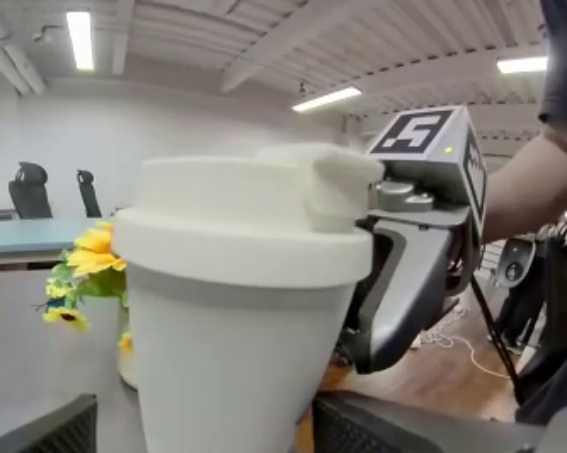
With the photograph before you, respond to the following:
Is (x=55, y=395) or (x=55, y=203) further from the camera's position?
(x=55, y=203)

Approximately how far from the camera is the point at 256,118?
440.4 cm

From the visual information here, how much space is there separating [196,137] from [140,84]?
1168mm

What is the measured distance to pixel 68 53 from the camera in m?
2.478

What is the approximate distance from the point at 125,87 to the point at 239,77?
5.392 ft

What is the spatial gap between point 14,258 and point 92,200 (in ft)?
7.015

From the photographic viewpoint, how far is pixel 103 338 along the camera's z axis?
0.254 metres

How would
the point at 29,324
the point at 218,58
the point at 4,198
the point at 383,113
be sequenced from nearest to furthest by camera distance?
the point at 29,324 → the point at 4,198 → the point at 218,58 → the point at 383,113

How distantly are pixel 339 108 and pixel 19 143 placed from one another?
218.86 inches

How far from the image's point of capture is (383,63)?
332.1cm

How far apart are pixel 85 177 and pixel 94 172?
990 millimetres

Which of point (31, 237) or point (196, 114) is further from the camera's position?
point (196, 114)

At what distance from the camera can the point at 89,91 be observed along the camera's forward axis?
9.155 ft

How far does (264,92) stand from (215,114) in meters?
1.040

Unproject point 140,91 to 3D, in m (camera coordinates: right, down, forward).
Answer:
(-1.945, -2.079, 3.219)

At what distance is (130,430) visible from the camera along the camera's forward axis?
14.3 centimetres

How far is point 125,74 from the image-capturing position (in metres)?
3.043

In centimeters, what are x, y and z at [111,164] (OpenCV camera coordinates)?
(-237.6, -98.7, 312.0)

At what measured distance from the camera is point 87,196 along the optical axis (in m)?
2.172

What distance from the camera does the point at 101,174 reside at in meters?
3.050

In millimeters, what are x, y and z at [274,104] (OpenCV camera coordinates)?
(-83, -2186, 4572)

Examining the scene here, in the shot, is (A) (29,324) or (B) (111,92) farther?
(B) (111,92)

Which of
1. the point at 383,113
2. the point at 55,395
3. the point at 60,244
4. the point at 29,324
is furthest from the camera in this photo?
the point at 383,113
